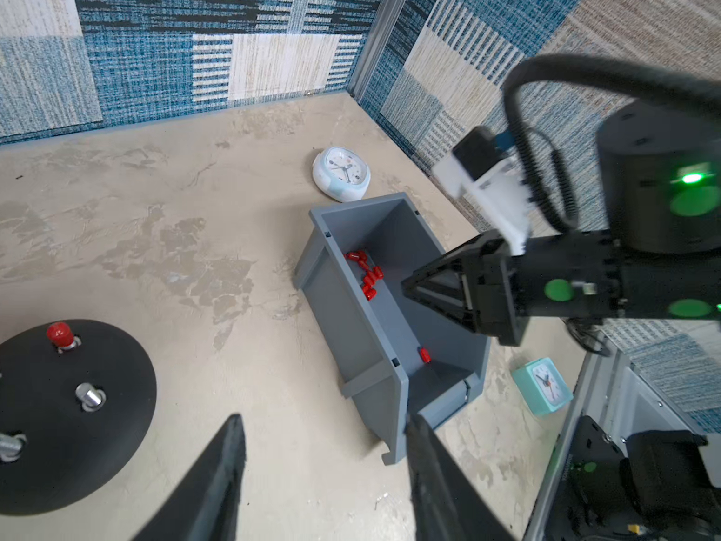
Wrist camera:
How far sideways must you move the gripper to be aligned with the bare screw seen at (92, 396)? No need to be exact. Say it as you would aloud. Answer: left by fourteen centimetres
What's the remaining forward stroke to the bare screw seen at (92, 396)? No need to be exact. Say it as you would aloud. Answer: seven centimetres
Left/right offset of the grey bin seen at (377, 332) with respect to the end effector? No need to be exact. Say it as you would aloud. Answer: right by five centimetres
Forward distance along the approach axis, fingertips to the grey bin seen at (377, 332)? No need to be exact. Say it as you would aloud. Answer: seventeen centimetres
